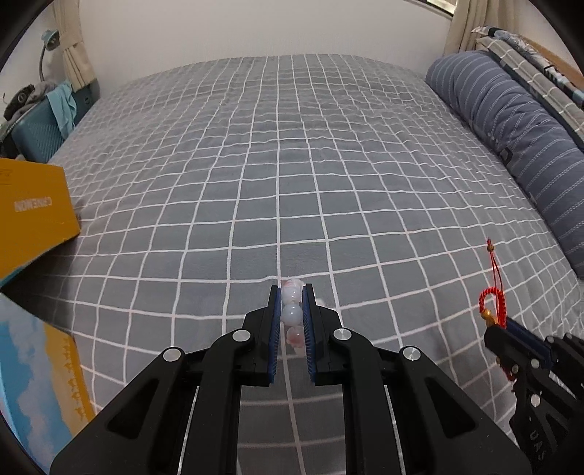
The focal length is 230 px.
### What is the distance between the spot at pixel (218,268) and the spot at pixel (312,296), measured point to point?
A. 0.02 meters
B. 0.04 meters
C. 0.13 meters
D. 0.07 meters
C

### What is the distance between the spot at pixel (451,134) and the spot at pixel (428,289), measured point to point?
A. 0.30 meters
B. 0.85 meters
C. 0.18 meters
D. 0.51 meters
D

### What is the distance between the spot at pixel (386,327) and the spot at pixel (162,240), measured point to point?
A. 0.25 meters
B. 0.39 meters
A

